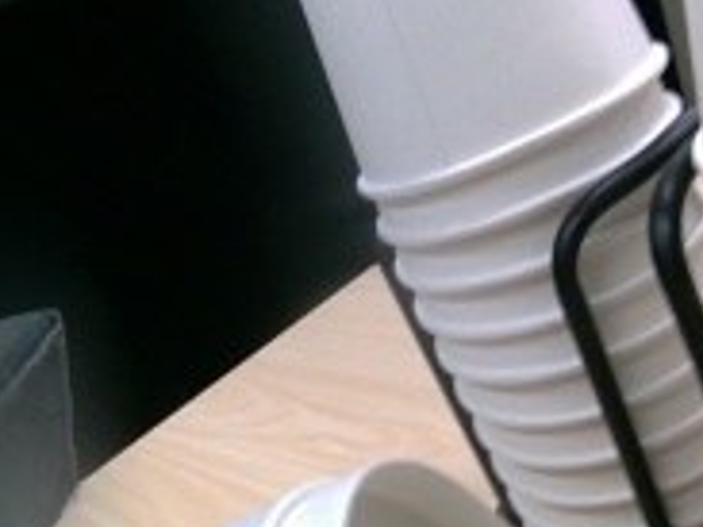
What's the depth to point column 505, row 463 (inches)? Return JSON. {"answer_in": 9.8}
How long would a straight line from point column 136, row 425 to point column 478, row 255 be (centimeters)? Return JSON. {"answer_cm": 120.8}
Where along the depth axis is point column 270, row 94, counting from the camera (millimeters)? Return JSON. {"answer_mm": 1490}
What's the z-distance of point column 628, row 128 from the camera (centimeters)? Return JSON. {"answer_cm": 20.0}
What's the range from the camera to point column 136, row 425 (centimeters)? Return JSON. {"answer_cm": 132.5}
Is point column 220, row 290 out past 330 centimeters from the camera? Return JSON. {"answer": false}
